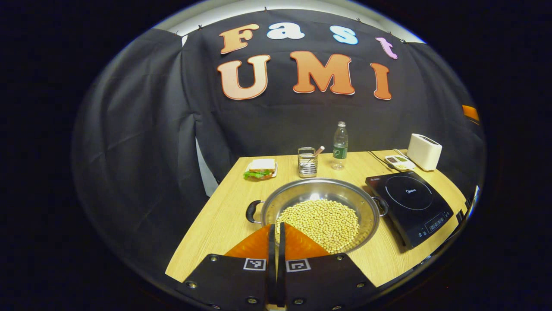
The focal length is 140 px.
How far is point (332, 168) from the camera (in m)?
0.584
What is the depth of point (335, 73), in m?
0.567
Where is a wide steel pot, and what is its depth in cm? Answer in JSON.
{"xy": [303, 190], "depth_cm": 39.4}
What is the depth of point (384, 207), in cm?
24.8
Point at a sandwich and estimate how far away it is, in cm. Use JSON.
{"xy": [261, 169], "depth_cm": 54.7}
